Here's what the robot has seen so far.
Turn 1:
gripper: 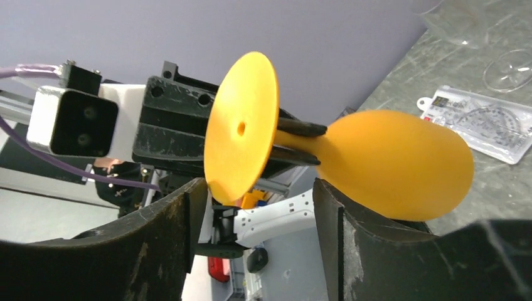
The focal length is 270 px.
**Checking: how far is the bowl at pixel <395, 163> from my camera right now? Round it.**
around 16 cm

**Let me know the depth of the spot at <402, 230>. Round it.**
around 7 cm

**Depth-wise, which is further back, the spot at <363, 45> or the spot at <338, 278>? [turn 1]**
the spot at <363, 45>

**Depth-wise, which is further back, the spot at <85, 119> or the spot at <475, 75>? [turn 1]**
the spot at <475, 75>

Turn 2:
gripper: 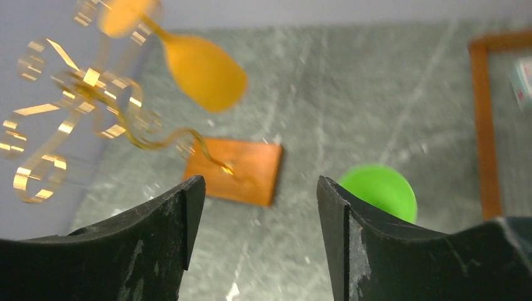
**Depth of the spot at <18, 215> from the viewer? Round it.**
around 62 cm

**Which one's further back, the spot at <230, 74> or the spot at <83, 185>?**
the spot at <83, 185>

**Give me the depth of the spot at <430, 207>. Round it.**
around 41 cm

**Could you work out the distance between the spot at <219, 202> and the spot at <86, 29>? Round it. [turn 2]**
around 56 cm

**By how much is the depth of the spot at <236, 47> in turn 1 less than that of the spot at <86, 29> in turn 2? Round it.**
12 cm

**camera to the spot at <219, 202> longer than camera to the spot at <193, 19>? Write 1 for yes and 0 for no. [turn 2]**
0

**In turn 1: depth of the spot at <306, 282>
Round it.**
around 63 cm

